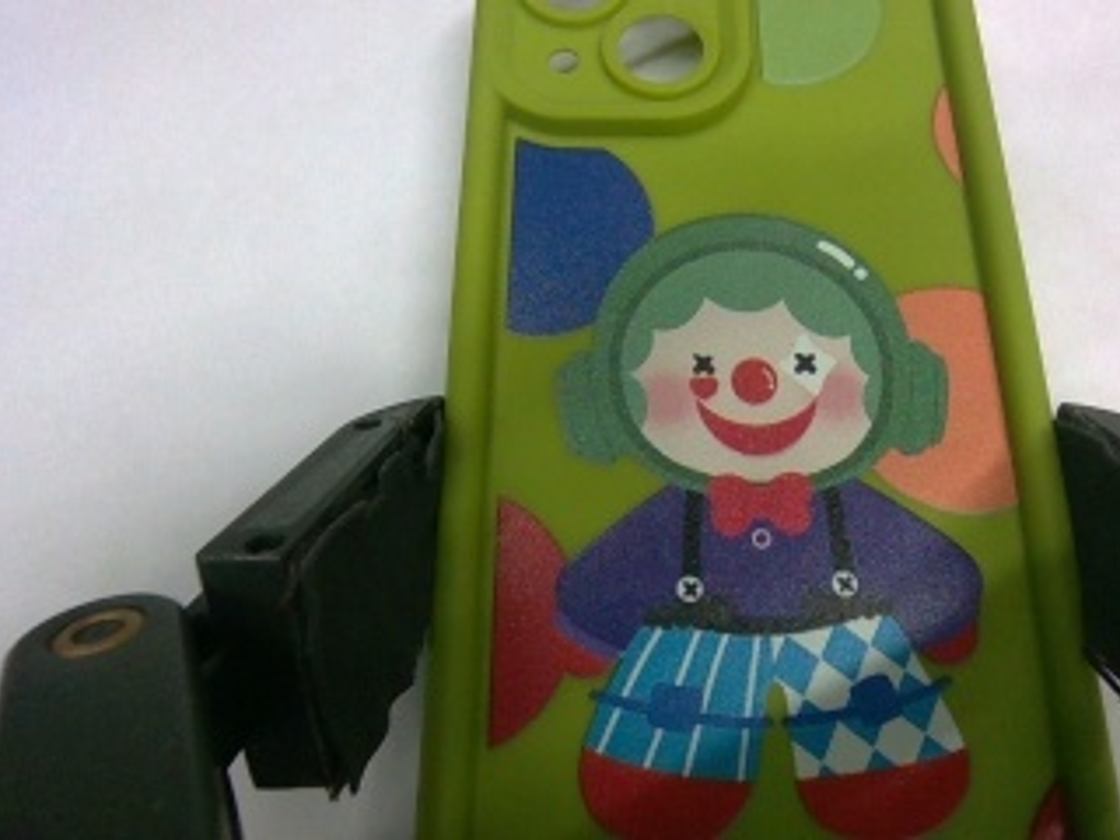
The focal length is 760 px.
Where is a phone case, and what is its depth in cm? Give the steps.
Pixel: (754, 642)
Edges: (451, 420), (1049, 416)
Span in pixels = sqrt((1049 - 451)^2 + (420 - 416)^2) = 598 px
Actual span ≈ 6.8 cm
Depth = focal length * actual span / span in pixels = 760 * 6.8 / 598 = 8.6 cm
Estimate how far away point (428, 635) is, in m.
0.080
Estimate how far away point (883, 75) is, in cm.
10.3
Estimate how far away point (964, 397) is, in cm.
8.8
